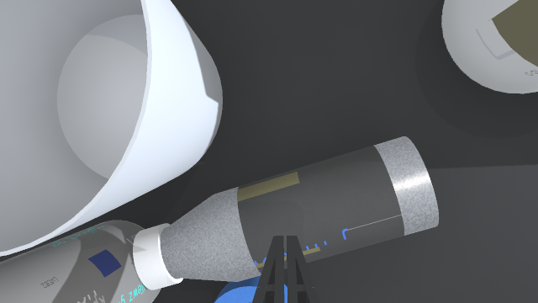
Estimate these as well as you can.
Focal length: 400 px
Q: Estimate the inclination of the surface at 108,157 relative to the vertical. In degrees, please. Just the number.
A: 90
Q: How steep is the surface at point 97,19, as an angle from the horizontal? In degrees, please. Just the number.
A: 85
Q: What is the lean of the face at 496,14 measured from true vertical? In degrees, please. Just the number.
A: 0
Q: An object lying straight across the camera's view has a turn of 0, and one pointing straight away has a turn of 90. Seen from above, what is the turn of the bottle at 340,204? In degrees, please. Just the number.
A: 17
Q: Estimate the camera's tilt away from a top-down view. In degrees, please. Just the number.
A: 6
